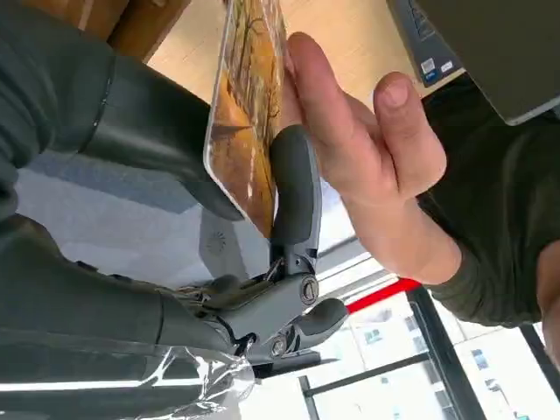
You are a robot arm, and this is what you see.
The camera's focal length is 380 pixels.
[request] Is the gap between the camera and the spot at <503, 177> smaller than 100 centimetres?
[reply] Yes.
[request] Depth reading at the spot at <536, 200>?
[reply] 58.3 centimetres.
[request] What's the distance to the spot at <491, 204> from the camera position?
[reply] 61.6 centimetres.
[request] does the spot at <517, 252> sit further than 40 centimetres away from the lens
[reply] Yes.
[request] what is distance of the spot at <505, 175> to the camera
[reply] 62.0 centimetres.
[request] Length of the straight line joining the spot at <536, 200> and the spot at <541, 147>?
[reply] 10.2 centimetres.
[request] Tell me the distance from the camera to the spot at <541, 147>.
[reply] 62.0 centimetres.
